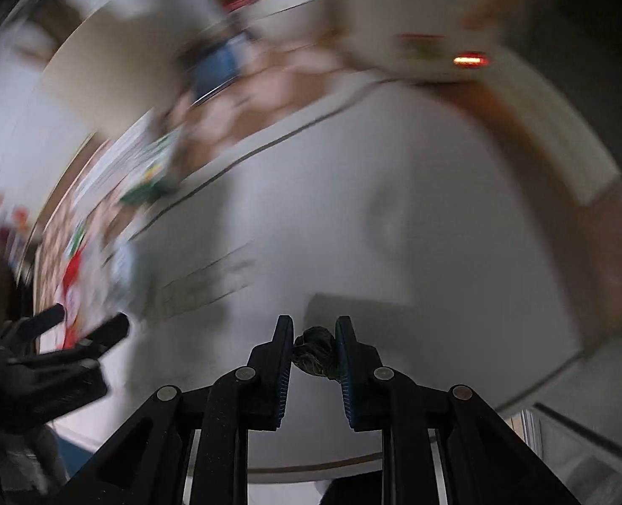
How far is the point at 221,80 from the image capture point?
0.262m

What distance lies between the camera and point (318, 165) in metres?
0.178

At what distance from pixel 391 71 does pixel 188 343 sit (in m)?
0.266

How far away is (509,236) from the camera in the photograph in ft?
0.400

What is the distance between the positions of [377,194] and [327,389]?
0.122 meters

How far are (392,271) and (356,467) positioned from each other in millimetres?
120

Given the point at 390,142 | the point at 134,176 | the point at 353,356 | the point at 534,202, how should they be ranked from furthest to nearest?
1. the point at 134,176
2. the point at 390,142
3. the point at 534,202
4. the point at 353,356

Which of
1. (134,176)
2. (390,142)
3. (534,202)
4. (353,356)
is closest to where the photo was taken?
(353,356)

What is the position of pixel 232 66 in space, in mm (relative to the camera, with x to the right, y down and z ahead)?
(-101, -238, 264)

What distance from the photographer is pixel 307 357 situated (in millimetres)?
111

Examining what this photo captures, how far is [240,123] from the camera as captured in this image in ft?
0.730

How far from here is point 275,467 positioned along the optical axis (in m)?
0.129

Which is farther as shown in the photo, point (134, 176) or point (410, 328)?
point (134, 176)

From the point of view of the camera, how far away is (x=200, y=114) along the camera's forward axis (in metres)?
0.254

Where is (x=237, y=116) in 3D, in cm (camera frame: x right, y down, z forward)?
(-7.3, -13.5, 22.8)

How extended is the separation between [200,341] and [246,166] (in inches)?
5.54

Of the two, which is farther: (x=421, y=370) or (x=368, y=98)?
(x=368, y=98)

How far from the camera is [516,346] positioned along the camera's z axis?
10.3 cm

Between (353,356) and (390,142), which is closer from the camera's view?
(353,356)

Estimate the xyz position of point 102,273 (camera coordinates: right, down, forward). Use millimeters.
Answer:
(-260, 26, 250)

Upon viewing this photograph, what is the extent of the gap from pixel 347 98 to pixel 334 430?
0.786 feet

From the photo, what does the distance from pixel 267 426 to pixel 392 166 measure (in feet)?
0.518

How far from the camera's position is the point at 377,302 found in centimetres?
14.1
